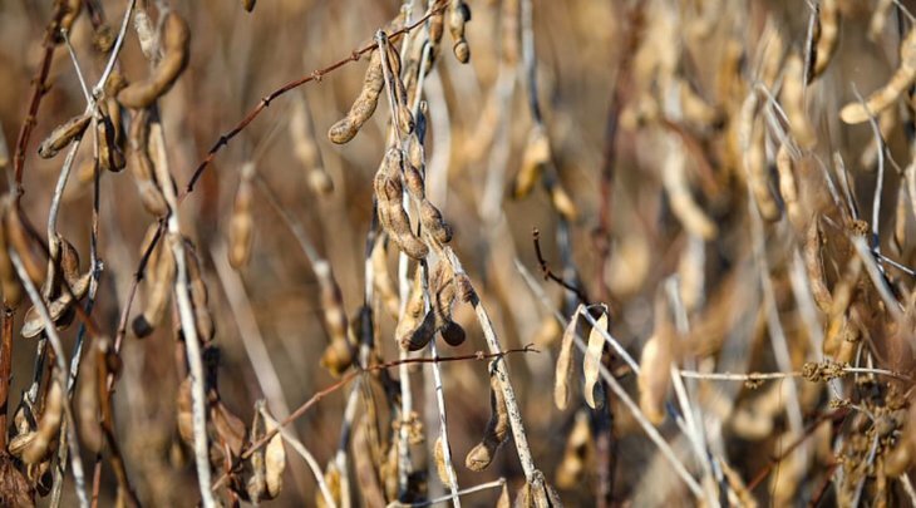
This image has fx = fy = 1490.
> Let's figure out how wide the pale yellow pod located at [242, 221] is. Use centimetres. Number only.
1.0
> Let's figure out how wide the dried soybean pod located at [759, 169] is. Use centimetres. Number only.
0.9
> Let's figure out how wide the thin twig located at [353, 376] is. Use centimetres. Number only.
0.2
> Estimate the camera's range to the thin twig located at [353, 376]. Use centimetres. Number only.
56.7
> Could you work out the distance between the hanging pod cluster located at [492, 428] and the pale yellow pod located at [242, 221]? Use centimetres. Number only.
17.7
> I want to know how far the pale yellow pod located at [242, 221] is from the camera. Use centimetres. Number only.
64.8
